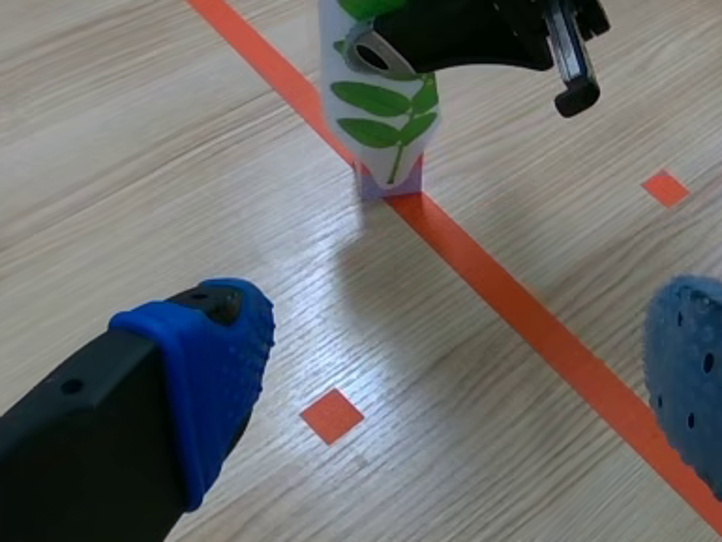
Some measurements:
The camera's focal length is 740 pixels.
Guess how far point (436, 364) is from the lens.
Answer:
roughly 33.3 cm
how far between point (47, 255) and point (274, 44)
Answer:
roughly 19.2 cm
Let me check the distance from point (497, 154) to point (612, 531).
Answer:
roughly 20.9 cm
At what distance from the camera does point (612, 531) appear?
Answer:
roughly 28.8 cm
